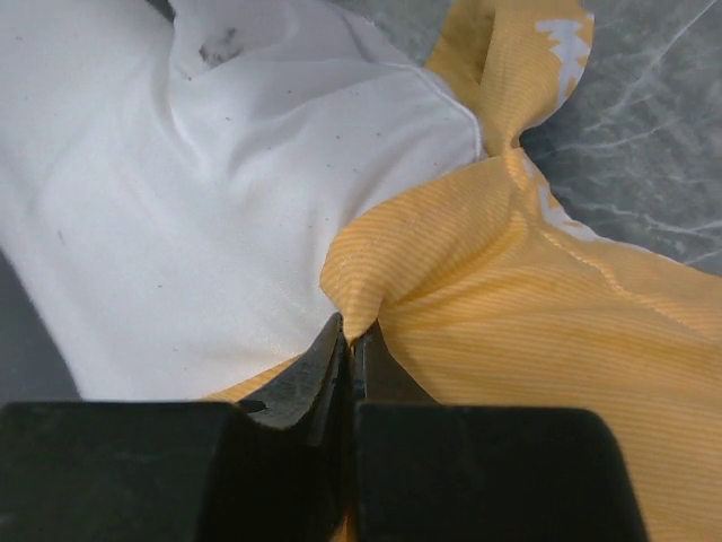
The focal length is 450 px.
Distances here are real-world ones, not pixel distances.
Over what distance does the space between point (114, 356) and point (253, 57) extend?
0.122m

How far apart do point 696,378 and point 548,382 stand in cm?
6.2

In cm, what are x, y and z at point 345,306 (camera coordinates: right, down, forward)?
(-0.7, 1.1, 12.5)

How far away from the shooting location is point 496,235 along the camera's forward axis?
6.51 inches

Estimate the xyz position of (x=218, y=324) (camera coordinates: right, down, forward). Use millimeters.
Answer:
(-52, 19, 150)

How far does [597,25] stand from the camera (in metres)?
0.320

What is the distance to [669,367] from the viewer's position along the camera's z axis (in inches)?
6.57

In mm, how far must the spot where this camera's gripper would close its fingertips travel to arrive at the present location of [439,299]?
30

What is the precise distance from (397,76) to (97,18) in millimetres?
113

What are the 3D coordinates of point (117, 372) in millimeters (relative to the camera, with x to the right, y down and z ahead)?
(-97, 40, 170)

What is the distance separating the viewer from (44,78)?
167mm

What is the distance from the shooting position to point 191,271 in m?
0.151

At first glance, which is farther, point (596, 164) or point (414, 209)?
point (596, 164)

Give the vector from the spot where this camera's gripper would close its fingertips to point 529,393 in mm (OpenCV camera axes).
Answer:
(61, 25, 5)

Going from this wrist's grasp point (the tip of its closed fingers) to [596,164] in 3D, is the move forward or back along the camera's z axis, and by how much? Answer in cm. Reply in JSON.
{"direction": "forward", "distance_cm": 17.6}

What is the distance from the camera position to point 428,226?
0.459 feet

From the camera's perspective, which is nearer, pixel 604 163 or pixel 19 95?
pixel 19 95

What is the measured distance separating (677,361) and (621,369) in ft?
0.083

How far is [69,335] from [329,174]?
0.131 metres

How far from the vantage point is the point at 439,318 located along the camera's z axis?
152 millimetres

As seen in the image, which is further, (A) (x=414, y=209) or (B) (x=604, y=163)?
(B) (x=604, y=163)

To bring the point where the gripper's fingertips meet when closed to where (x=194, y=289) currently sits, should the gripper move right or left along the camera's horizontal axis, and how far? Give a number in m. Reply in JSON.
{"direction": "left", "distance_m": 0.055}

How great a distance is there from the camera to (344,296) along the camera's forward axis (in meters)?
0.126

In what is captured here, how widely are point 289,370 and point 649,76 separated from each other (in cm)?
34.8

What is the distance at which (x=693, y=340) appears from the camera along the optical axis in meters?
0.170
